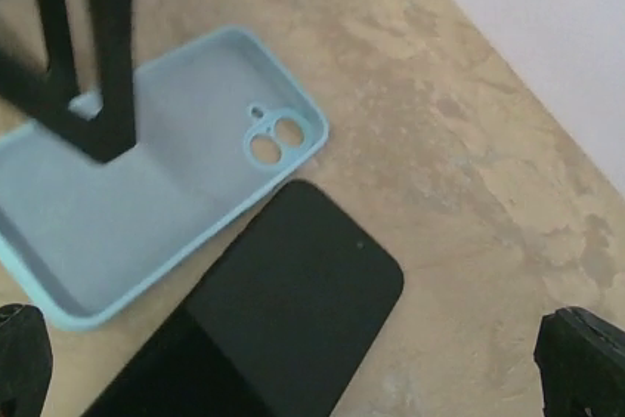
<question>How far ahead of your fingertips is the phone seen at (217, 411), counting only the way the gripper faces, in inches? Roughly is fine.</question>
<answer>3 inches</answer>
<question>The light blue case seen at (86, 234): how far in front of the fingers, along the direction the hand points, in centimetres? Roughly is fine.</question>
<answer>10 centimetres</answer>
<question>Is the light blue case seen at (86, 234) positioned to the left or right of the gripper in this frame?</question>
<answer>left</answer>
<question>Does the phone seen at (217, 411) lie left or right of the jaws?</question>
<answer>left</answer>
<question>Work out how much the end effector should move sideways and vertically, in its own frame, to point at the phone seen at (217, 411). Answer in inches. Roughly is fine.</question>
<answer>left: 1 inch, down: 4 inches</answer>
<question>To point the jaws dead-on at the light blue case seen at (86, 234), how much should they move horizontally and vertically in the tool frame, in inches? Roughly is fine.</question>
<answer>left: 3 inches, down: 2 inches</answer>
